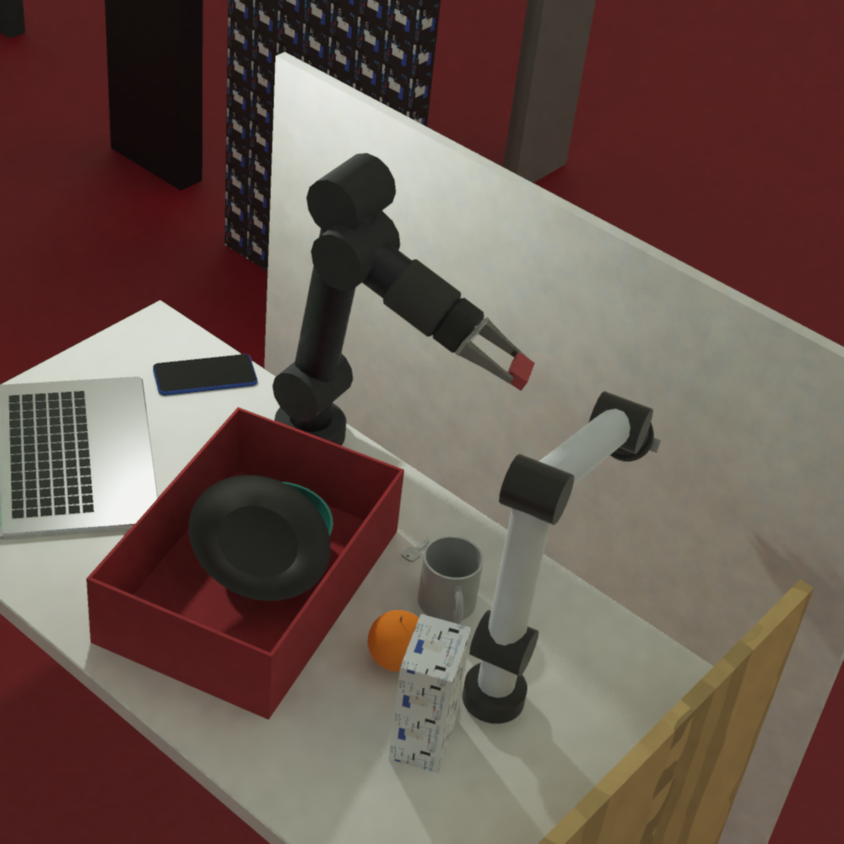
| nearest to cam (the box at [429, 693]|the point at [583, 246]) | the box at [429, 693] |
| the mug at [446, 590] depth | 2.05 m |
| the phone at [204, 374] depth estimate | 2.42 m |
